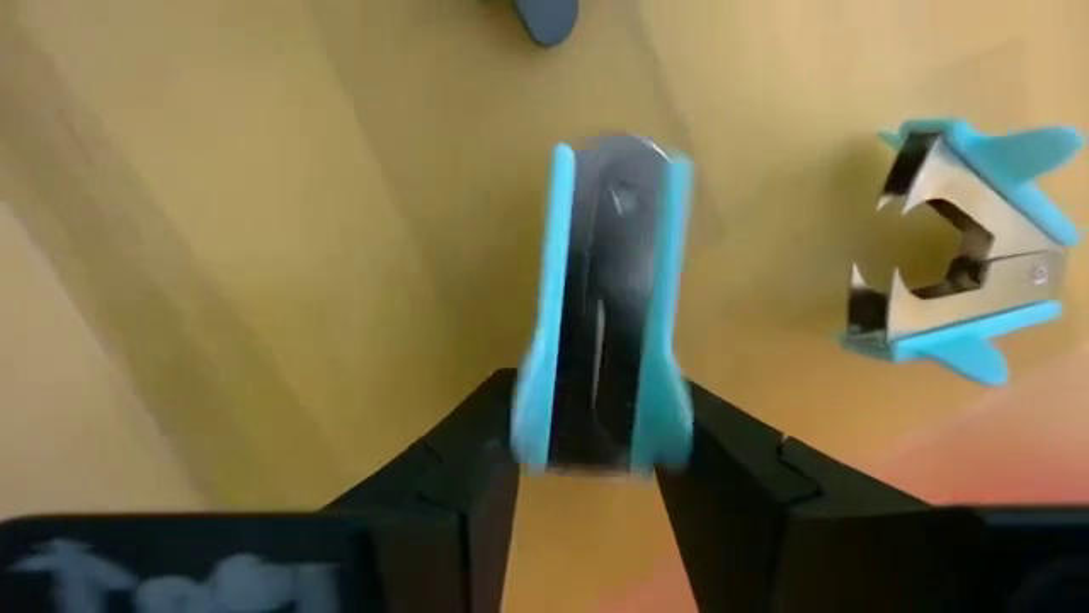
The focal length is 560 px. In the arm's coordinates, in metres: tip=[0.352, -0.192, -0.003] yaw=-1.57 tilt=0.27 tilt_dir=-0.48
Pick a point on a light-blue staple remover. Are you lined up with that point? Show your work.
Light-blue staple remover: at (599, 307)
Spot straight below the gripper: (595, 400)
Gap right in the picture ≈ -0.004 m
Gap up in the picture ≈ 0.021 m
Picture right, in the arm's axes = (cos(yaw), sin(yaw)) = (cos(-1.57), sin(-1.57)) = (0.001, -1.000)
Picture up, in the arm's axes = (-sin(yaw), cos(yaw)) = (1.000, 0.001)
Move = gap right × picture right + gap up × picture up = -0.004 × (0.001, -1.000) + 0.021 × (1.000, 0.001) = (0.021, 0.004) m
New position = tip + move = (0.352, -0.192) + (0.021, 0.004) = (0.373, -0.188) m
Length of the move = √(0.021² + 0.004²) = 0.021 m
Lined up (within 0.02 m)? 0.021 ≥ 0.02, so no
